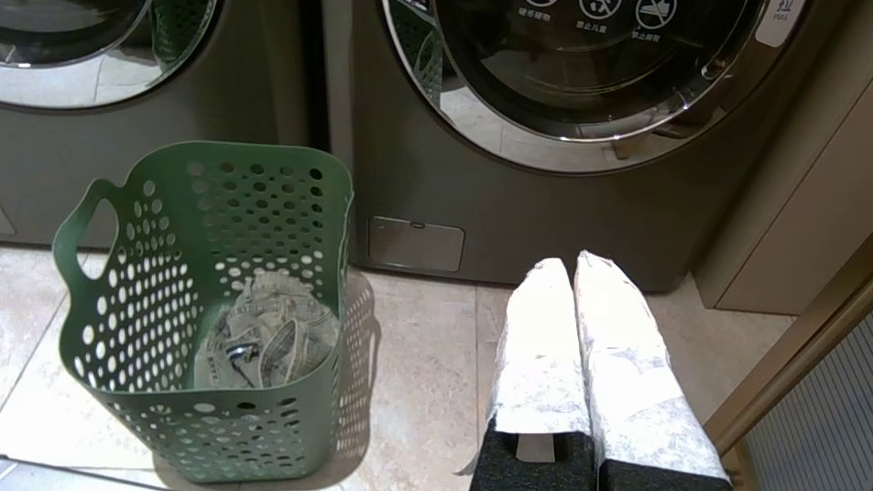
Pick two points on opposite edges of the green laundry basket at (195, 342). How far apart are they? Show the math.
Actual span ≈ 44.4 cm
Edge pixels: (188, 479), (207, 142)
Span in the image = √((207 − 188)² + (479 − 142)²) = 338 px
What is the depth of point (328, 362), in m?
0.624
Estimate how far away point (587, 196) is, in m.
0.960
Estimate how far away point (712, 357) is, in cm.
112.7
